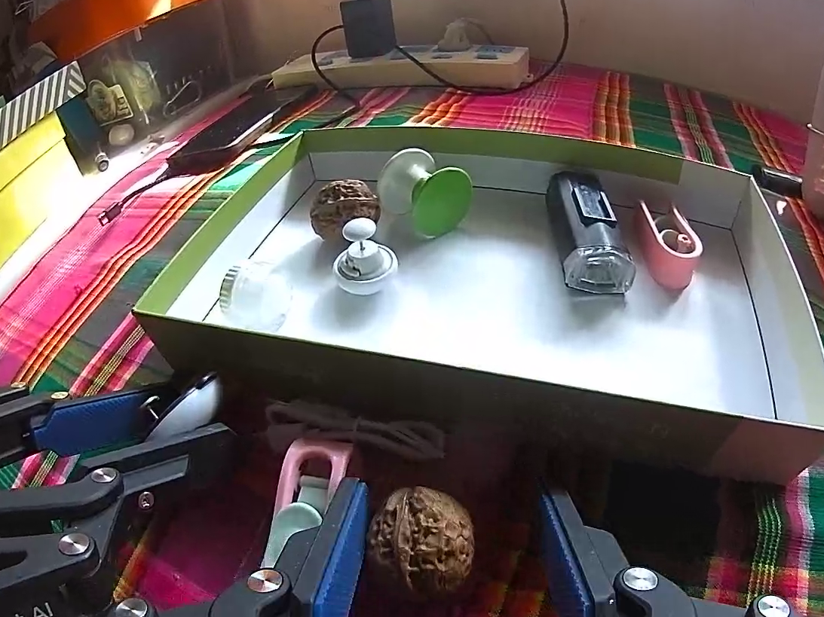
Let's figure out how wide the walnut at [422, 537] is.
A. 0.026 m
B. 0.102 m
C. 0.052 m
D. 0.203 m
A
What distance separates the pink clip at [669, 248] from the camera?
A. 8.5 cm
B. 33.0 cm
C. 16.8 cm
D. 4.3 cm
C
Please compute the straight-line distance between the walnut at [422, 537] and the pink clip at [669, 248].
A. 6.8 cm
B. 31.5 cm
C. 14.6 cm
C
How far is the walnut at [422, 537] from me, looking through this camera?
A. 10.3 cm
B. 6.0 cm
A
